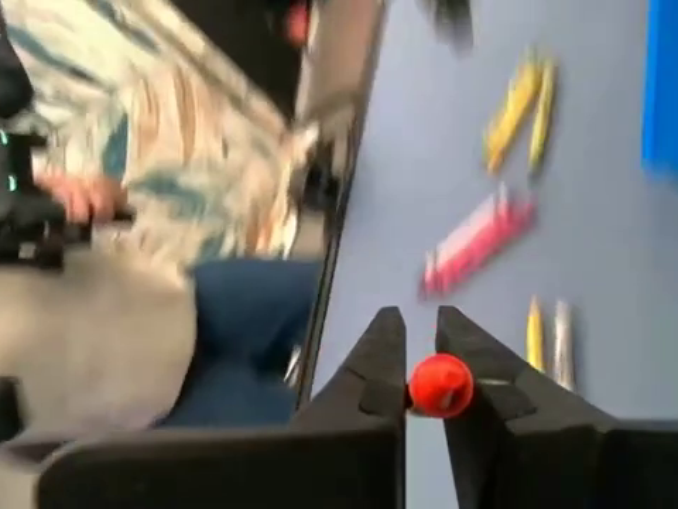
Which of point (x=173, y=60) and point (x=359, y=198) is at the front, depth-wise?
Options: point (x=173, y=60) | point (x=359, y=198)
-> point (x=359, y=198)
Say the depth of point (x=245, y=85).
Options: 52 cm | 26 cm | 105 cm | 213 cm
-> 213 cm
Estimate, in the real 3D scene, the distance from point (x=243, y=201) to point (x=245, y=85).
Options: 36 cm | 53 cm
-> 53 cm
Which sits closer to the camera, point (x=647, y=201) or point (x=243, y=201), in this frame?
Options: point (x=243, y=201) | point (x=647, y=201)
-> point (x=647, y=201)
From the camera's point of view, is point (x=284, y=236) more than 100 cm away?
Options: Yes | No
-> Yes
Range to point (x=274, y=119)?
Options: 566 cm | 142 cm | 356 cm | 225 cm
-> 225 cm
